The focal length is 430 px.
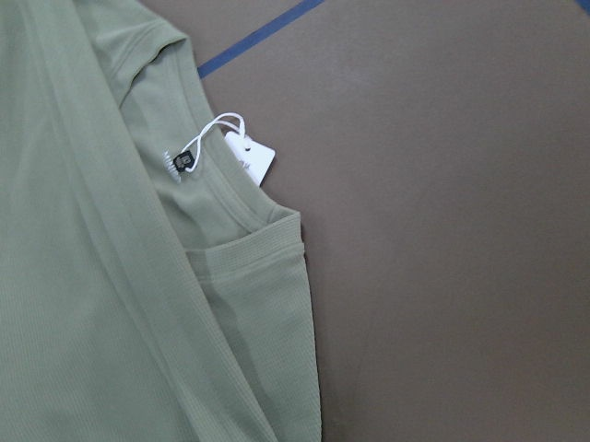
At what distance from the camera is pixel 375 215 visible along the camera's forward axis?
26.4cm

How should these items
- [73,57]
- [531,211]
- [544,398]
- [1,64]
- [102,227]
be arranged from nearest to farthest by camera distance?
[544,398] < [531,211] < [102,227] < [73,57] < [1,64]

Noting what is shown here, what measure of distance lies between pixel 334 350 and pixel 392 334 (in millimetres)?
35

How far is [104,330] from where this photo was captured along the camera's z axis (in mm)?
284

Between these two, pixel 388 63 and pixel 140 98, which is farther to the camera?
pixel 140 98

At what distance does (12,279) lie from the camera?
307 mm

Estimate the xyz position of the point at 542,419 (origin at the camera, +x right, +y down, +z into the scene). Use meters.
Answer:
(0.130, 0.106, 0.224)

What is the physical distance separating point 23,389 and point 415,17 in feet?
1.20

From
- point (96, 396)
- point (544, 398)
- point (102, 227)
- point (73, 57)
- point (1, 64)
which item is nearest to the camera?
point (544, 398)

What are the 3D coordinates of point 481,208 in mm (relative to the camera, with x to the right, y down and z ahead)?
(110, -7, 253)

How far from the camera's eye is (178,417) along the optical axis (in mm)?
261

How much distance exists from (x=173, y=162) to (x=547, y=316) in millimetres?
251

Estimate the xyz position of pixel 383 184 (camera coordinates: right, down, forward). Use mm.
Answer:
(54, -22, 267)

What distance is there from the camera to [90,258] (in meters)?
0.30

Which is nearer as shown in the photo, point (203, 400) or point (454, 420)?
point (454, 420)

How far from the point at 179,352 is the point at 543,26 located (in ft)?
1.01

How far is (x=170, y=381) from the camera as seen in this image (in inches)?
10.49

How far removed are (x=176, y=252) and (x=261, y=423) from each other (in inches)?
4.67

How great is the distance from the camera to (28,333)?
0.970ft

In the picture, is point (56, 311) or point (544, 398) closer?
point (544, 398)

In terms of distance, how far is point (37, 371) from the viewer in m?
0.29

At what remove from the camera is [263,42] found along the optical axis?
30.2 cm

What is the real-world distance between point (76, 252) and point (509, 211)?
0.29m
